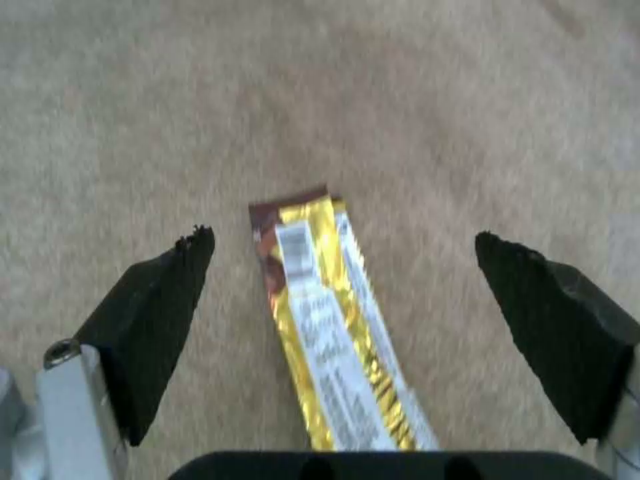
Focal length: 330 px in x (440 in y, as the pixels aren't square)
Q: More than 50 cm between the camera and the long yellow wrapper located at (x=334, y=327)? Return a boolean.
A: false
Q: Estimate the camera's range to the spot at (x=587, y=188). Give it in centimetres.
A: 34.2 cm
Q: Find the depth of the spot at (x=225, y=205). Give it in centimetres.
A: 24.5 cm
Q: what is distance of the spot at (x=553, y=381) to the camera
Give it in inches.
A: 3.5 in
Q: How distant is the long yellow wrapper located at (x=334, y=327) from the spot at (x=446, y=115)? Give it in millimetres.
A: 234 mm
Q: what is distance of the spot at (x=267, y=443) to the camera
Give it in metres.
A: 0.181 m
